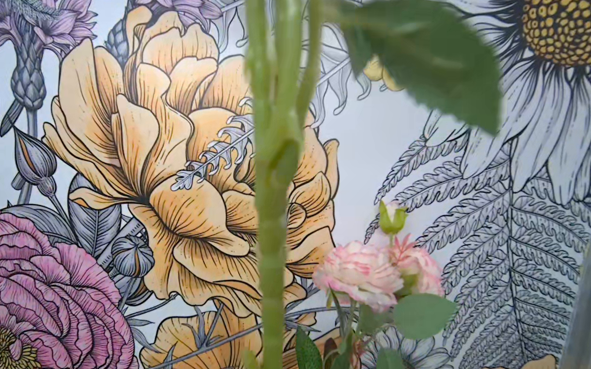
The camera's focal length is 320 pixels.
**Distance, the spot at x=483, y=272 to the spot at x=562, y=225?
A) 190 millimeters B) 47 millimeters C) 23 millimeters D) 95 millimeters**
D

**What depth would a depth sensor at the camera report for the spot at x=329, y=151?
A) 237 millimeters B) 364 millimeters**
B

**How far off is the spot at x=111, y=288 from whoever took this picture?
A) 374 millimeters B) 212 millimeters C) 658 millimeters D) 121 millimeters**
A

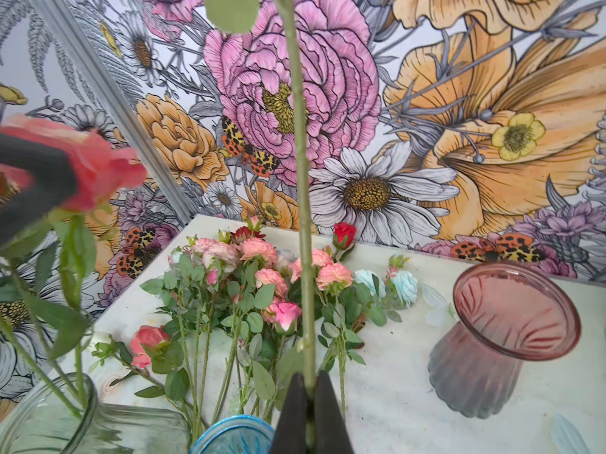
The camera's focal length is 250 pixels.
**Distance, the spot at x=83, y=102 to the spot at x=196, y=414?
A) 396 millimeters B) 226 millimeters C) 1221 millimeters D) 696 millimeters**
D

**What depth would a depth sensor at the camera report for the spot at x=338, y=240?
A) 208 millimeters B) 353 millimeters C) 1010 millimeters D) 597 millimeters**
D

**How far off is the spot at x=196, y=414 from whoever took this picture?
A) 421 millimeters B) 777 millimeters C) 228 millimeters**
A

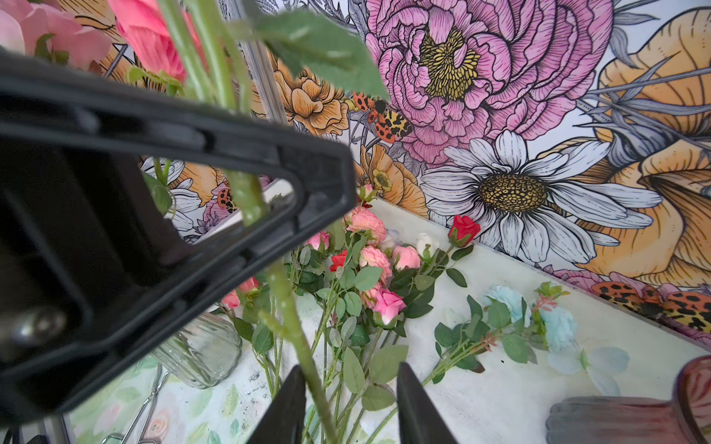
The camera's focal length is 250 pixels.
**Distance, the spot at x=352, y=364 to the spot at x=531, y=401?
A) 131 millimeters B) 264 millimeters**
B

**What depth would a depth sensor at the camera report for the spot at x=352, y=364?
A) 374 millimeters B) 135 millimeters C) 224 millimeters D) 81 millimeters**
A

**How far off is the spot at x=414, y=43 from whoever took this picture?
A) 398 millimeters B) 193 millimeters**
A

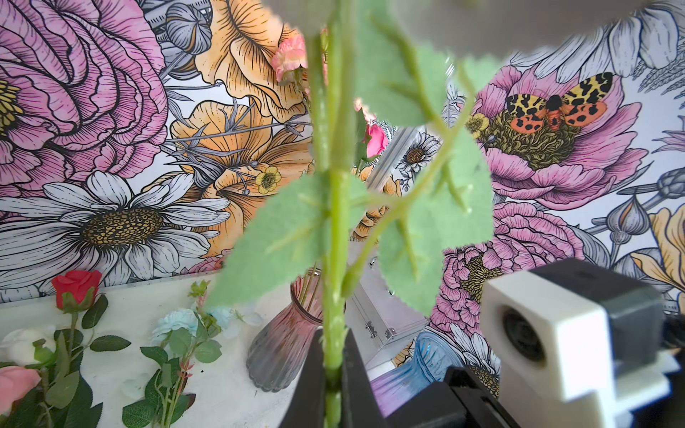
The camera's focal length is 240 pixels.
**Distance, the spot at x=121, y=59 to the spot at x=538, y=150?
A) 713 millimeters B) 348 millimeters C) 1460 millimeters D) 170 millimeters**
A

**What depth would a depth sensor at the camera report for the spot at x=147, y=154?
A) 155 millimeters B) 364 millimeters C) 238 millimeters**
B

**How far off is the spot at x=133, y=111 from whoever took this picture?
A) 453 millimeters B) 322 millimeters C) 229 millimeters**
B

